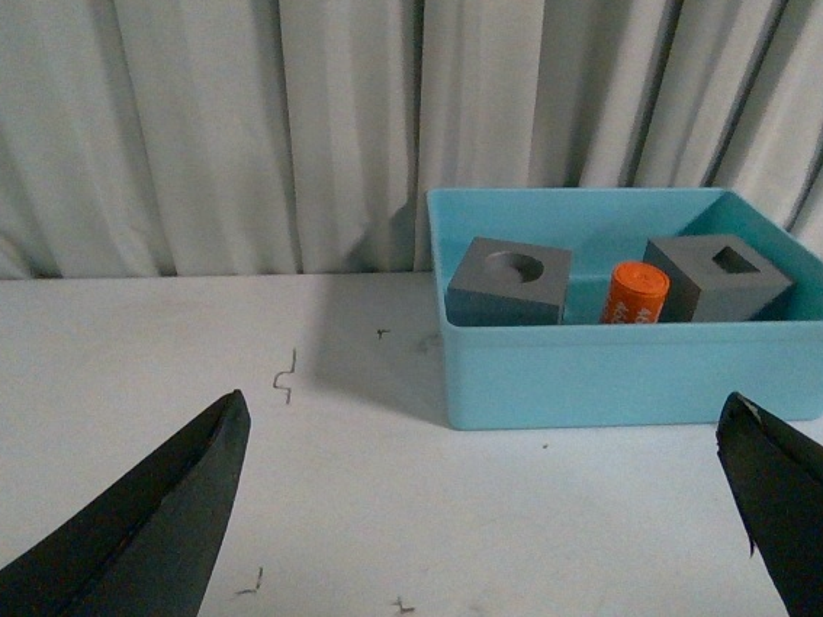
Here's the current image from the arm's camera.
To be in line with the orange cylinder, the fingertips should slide 16.4 cm to the right.
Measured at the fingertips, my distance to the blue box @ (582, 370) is 32.3 cm.
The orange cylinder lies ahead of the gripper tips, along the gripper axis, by 30.9 cm.
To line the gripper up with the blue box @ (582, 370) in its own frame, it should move 10.6 cm to the right and 18.9 cm down.
